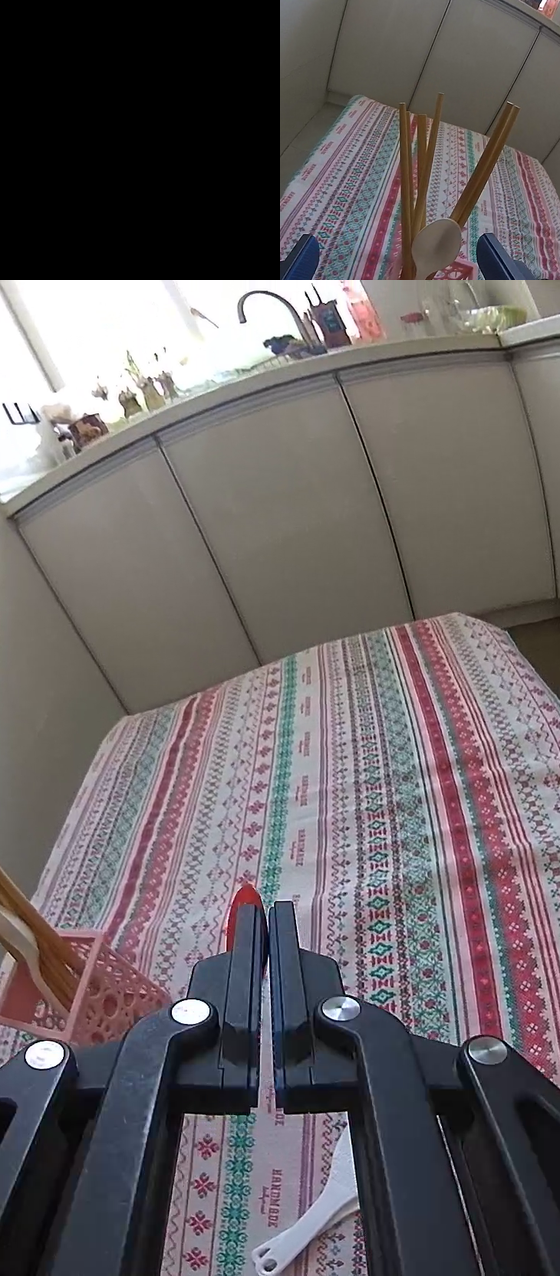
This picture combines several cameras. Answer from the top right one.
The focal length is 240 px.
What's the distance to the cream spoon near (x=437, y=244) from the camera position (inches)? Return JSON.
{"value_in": 6.5}
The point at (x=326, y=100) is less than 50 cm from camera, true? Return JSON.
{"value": false}
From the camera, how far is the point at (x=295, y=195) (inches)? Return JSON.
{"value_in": 12.0}
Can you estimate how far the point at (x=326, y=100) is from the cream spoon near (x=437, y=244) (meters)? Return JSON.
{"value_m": 1.115}
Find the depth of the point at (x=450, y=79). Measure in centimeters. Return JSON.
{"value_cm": 105.9}
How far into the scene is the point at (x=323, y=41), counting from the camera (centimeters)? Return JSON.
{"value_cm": 83.7}
